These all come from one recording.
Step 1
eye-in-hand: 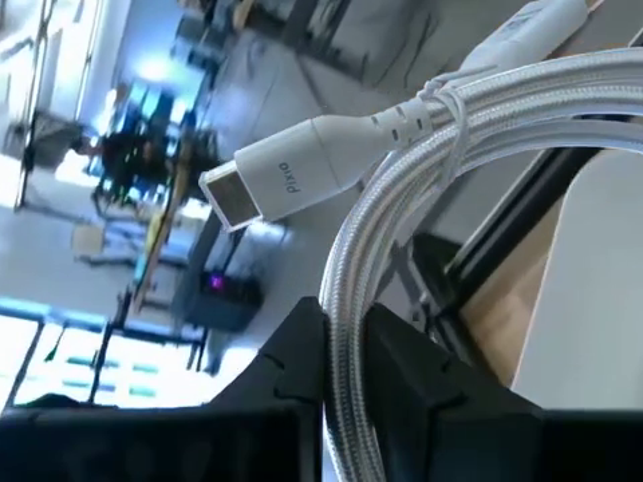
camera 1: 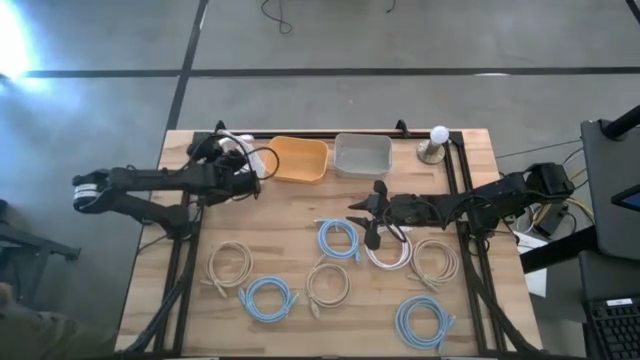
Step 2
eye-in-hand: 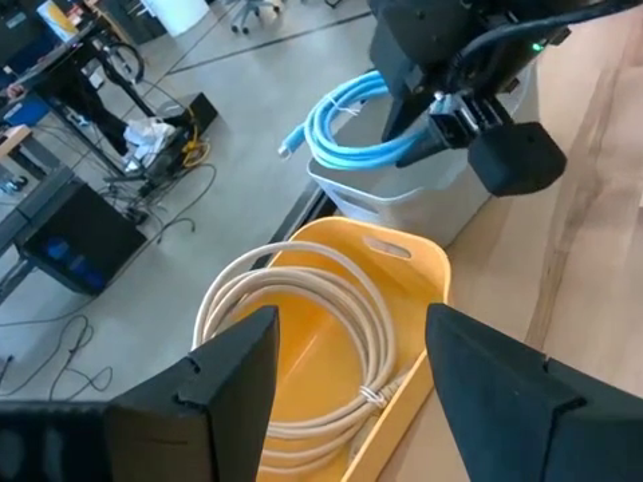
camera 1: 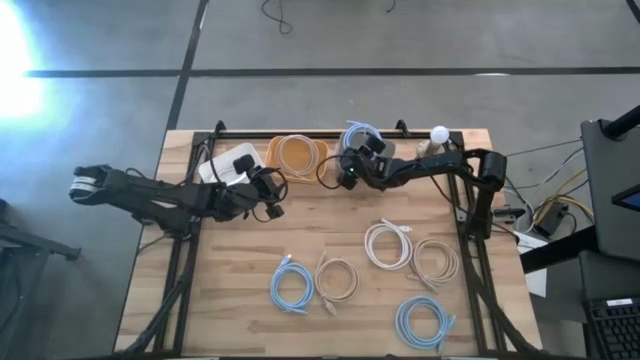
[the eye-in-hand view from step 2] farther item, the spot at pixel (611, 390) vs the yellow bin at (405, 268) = The yellow bin at (405, 268)
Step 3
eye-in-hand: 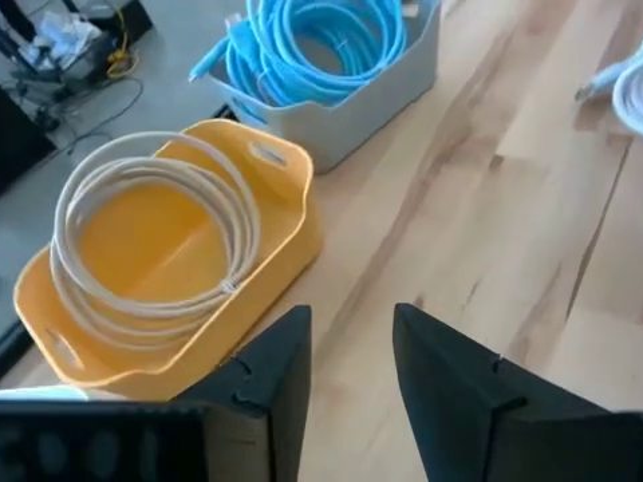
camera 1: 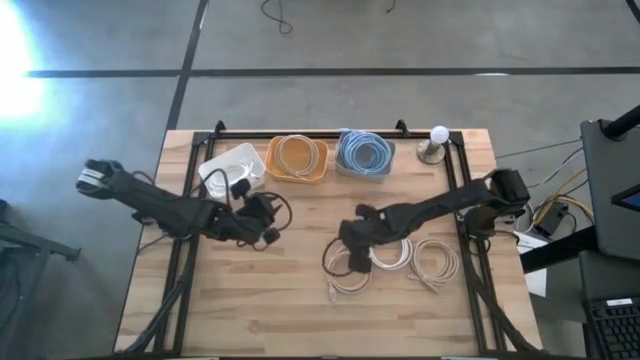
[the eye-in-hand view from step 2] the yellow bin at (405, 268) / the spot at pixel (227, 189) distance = 239cm
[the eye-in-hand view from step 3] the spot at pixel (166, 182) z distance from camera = 33cm
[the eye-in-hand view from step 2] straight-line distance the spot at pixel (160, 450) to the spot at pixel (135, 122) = 375cm
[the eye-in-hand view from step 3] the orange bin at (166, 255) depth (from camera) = 38cm
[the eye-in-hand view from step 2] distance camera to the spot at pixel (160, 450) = 5cm
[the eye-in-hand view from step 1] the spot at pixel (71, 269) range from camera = 373cm
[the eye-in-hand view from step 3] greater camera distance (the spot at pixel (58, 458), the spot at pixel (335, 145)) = The spot at pixel (335, 145)
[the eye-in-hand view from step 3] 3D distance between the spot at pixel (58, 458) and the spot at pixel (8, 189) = 284cm
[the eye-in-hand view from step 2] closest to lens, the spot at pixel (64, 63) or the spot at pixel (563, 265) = The spot at pixel (563, 265)
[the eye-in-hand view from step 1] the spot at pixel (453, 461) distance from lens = 5cm
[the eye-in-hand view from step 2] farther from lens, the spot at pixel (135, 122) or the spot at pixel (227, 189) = The spot at pixel (135, 122)
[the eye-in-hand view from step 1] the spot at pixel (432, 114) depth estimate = 11cm
